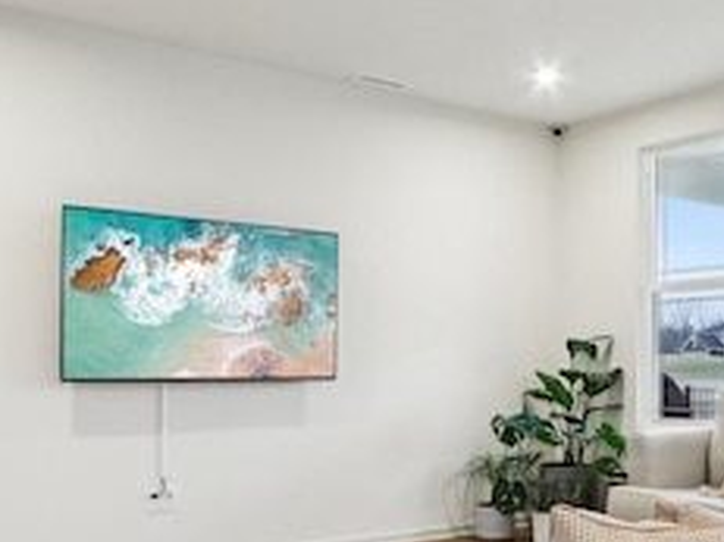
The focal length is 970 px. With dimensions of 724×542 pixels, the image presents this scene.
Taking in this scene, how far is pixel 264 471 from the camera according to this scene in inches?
201

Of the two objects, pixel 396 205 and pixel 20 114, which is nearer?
pixel 20 114

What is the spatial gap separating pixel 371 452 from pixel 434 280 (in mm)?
1072

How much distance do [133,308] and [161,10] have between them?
4.37ft

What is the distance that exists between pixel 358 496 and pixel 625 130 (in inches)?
105

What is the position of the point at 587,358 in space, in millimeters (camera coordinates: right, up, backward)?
(1406, -542, -5888)

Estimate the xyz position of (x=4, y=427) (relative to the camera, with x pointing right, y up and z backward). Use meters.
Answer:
(-1.52, -0.70, -4.56)

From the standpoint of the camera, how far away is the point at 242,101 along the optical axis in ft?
17.3

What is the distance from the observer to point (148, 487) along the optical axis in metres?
4.82

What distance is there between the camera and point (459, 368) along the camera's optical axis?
5.78 m

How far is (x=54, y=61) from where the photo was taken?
4.83 meters

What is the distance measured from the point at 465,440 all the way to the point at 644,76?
2.32 meters

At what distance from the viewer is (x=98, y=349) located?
4.69 meters

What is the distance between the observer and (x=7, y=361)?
15.1ft

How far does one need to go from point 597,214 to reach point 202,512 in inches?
114

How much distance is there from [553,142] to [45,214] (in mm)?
3109

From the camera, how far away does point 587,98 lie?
5604 mm

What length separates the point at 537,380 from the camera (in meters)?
6.07

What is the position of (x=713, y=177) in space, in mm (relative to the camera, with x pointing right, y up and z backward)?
(2009, 545, -5387)

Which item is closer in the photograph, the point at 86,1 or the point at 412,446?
the point at 86,1
